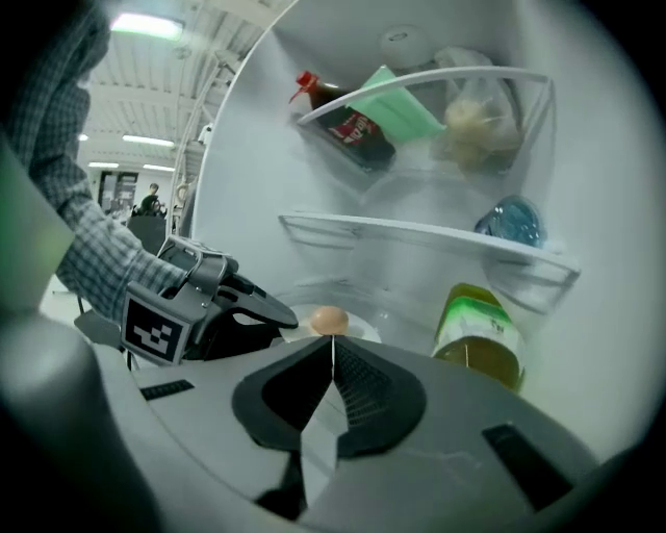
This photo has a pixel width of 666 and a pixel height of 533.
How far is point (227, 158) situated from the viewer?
194 millimetres

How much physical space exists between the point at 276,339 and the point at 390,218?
408 mm

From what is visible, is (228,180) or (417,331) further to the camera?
(417,331)

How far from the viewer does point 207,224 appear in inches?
7.99

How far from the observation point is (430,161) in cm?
34.1

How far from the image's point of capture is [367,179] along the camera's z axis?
1.512ft

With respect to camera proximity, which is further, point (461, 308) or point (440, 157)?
point (440, 157)

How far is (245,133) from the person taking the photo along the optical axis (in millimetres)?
198

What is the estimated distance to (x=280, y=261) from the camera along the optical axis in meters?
0.323

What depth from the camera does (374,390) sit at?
0.216 ft

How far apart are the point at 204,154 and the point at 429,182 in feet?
1.595

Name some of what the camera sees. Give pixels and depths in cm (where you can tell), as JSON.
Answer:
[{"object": "plate", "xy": [363, 331]}, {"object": "egg", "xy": [329, 319], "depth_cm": 21.5}]

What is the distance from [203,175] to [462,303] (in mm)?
392

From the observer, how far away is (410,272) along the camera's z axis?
39.7 centimetres

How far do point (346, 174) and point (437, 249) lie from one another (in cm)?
31.2

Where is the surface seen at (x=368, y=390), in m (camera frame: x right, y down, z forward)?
(0.019, 0.068, 0.070)

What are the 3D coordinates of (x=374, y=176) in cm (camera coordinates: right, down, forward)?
(12.7, -27.3, 44.8)

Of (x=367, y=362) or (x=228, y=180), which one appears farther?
(x=228, y=180)
